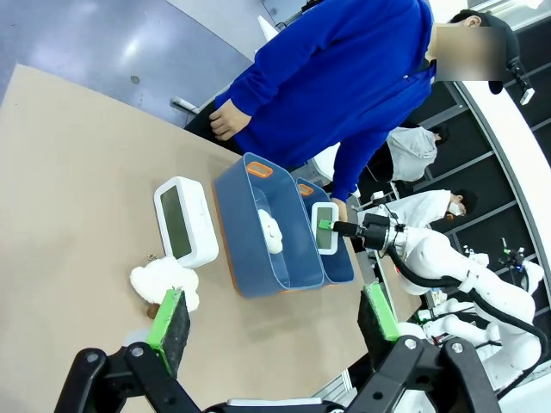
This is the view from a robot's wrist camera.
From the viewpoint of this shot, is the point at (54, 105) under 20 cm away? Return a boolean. False
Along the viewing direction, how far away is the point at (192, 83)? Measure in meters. 2.16 m
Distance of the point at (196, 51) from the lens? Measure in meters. 2.40 m
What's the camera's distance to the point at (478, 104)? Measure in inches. 145 in
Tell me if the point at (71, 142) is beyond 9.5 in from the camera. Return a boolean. True
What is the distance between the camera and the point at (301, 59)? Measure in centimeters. 61 cm
